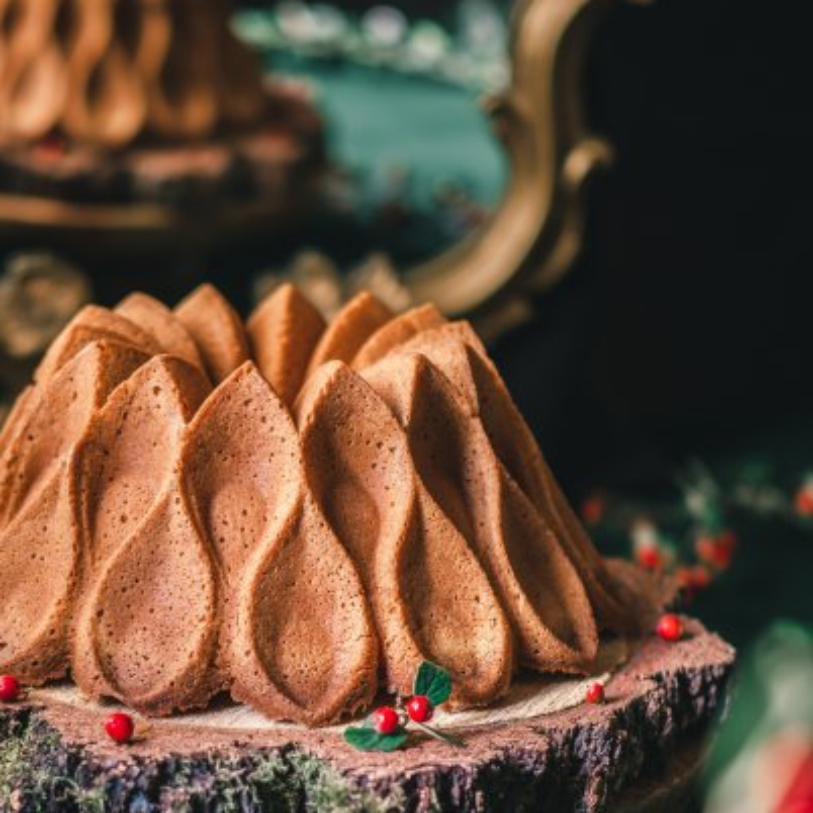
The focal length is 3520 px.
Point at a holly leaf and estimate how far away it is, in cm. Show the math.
Pixel: (375, 739)
Opposite edges: (344, 737), (405, 741)
Apparent size = √((405 - 344)² + (741 - 737)²) = 61 px
Real size ≈ 1.9 cm
Distance from the camera = focal length × real size / apparent size = 3520 × 1.9 / 61 = 109.6 cm
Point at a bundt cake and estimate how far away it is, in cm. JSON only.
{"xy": [263, 516], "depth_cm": 116.0}
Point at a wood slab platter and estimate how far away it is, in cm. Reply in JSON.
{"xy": [267, 791], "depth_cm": 110.8}
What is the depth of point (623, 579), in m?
1.25
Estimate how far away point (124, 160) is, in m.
1.64
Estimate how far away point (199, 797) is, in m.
1.10
